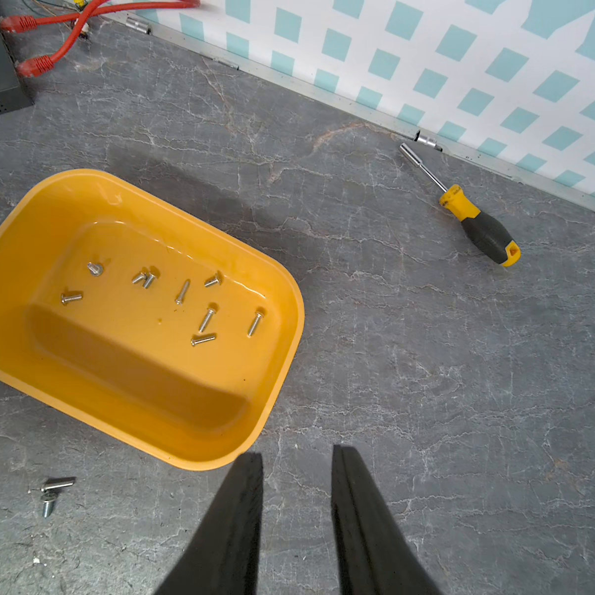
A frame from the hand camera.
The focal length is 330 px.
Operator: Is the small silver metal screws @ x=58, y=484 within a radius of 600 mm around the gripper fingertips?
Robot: Yes.
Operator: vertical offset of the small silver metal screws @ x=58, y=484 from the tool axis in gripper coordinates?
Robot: 173 mm down.
